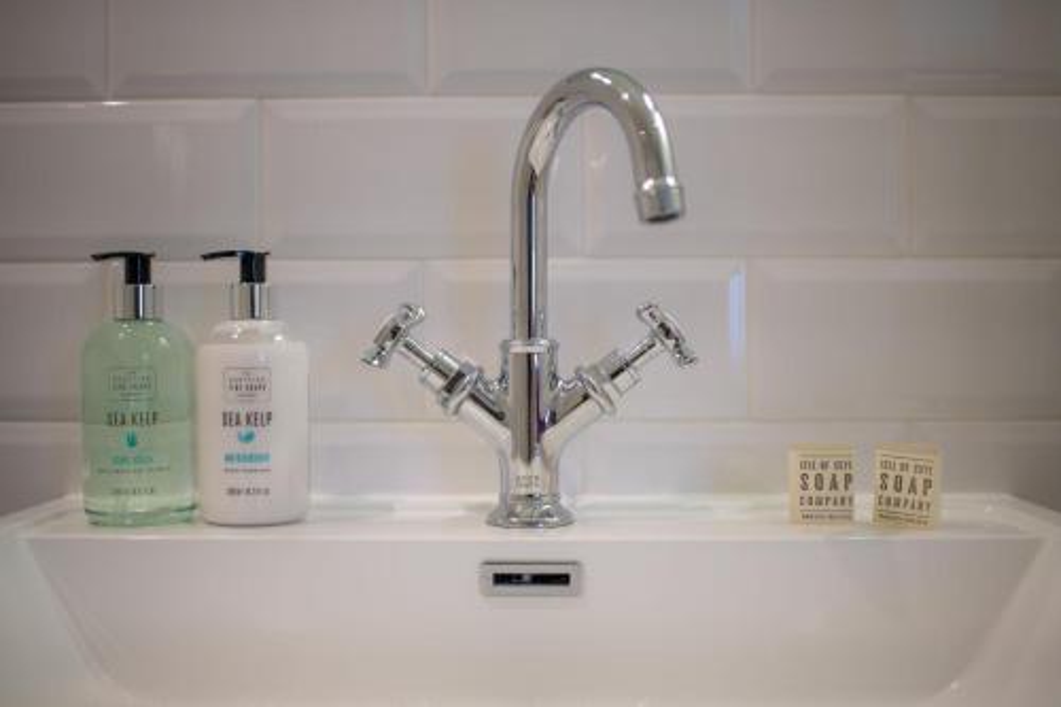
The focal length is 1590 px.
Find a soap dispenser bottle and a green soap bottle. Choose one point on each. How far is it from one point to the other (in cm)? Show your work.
Soap dispenser bottle: pixel (253, 410), depth ≈ 101.7 cm
Green soap bottle: pixel (136, 410), depth ≈ 103.4 cm
Offset in the image plane ≈ 7.9 cm
Depth offset = 103.4 - 101.7 = 1.7 cm
Total distance = √(offset in the image plane² + depth offset²) = √(7.9² + 1.7²) = 8.1 cm
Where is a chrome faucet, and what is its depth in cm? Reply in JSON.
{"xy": [531, 353], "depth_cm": 103.5}
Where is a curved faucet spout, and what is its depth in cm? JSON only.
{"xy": [537, 173], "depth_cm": 102.3}
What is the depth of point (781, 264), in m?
1.12
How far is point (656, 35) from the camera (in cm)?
112.1
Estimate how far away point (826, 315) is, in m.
1.12
